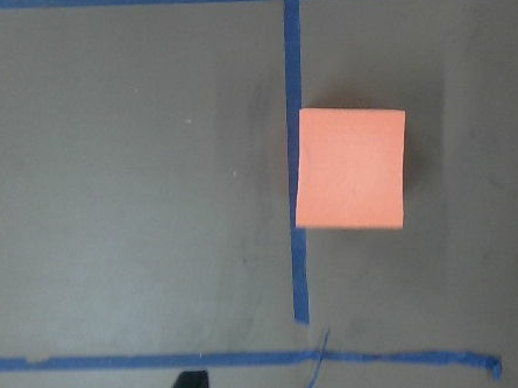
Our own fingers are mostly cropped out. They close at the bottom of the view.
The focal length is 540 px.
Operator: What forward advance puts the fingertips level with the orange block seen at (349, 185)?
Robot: Approx. 0.138 metres
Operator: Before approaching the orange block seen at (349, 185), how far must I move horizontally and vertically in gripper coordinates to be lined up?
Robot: Left 0.003 metres, up 0.043 metres
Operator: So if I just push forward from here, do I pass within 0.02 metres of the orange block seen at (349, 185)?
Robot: No
